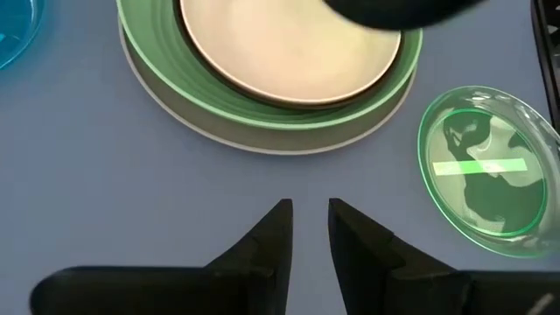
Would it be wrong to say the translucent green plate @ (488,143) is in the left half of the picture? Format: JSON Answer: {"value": "yes"}
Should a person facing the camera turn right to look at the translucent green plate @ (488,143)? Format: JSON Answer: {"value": "no"}
